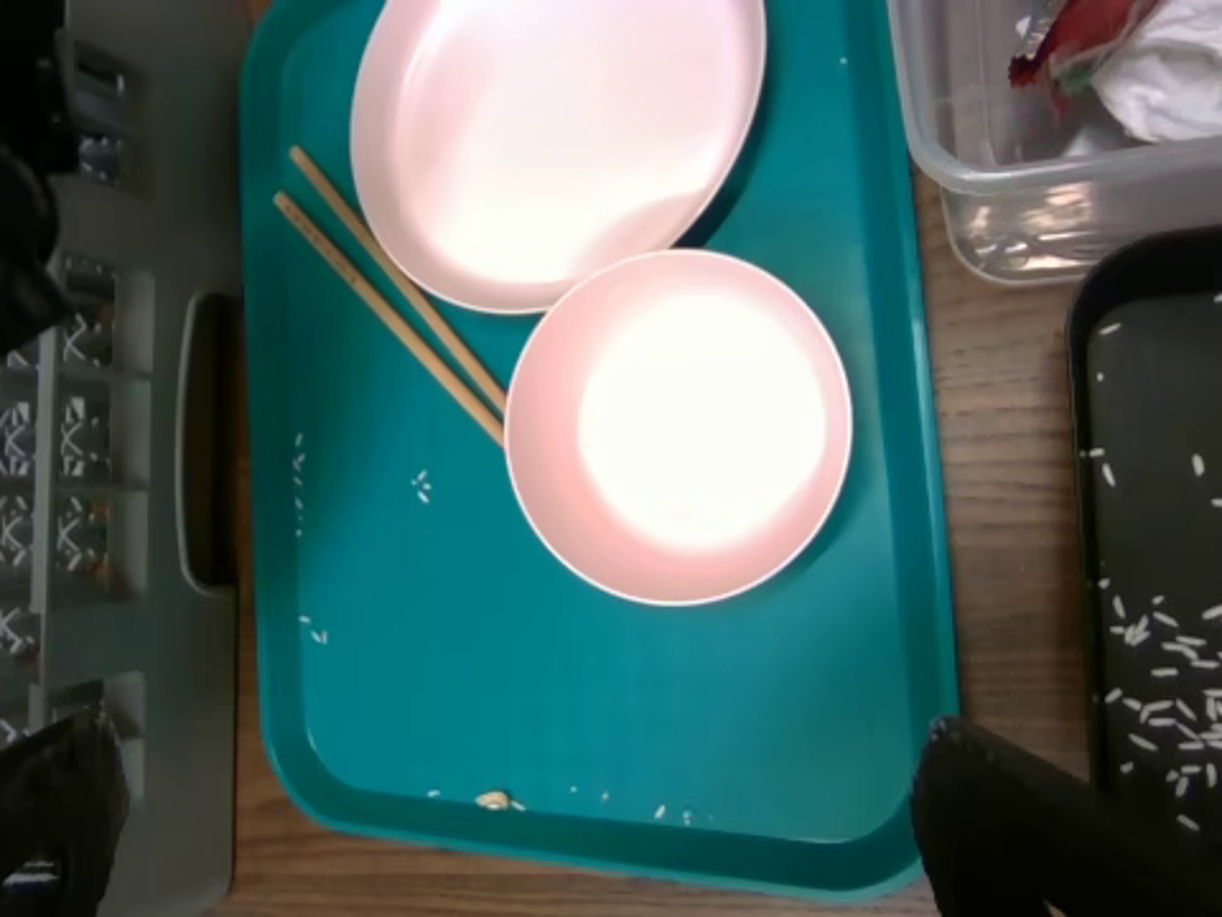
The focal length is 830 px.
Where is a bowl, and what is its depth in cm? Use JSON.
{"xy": [678, 416], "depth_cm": 31.9}
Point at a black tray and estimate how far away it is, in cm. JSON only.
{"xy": [1210, 365], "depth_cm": 24.9}
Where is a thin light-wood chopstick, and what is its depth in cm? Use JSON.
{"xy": [286, 205], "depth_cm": 41.8}
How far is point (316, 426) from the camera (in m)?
0.41
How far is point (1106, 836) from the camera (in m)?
0.07
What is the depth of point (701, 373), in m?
0.32
